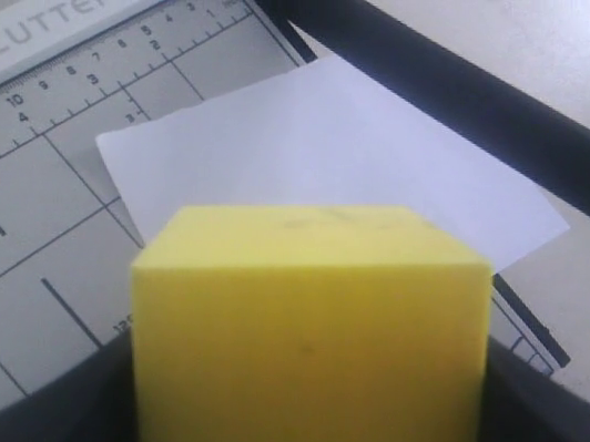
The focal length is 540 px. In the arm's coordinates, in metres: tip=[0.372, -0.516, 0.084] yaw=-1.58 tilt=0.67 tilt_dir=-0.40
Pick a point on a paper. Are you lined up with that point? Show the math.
Paper: at (314, 135)
Where the gripper would land, going straight down: (323, 386)
Offset right in the image ≈ 0.016 m
Offset up in the image ≈ 0.091 m
Image right, in the arm's axes = (cos(yaw), sin(yaw)) = (cos(-1.58), sin(-1.58)) = (-0.009, -1.000)
Image up, in the arm's axes = (-sin(yaw), cos(yaw)) = (1.000, -0.009)
Move = offset right × image right + offset up × image up = 0.016 × (-0.009, -1.000) + 0.091 × (1.000, -0.009) = (0.091, -0.017) m
New position = tip + move = (0.372, -0.516) + (0.091, -0.017) = (0.463, -0.533) m
Length of the move = √(0.091² + (-0.017)²) = 0.093 m
Lined up (within 0.02 m)? 0.093 ≥ 0.02, so no
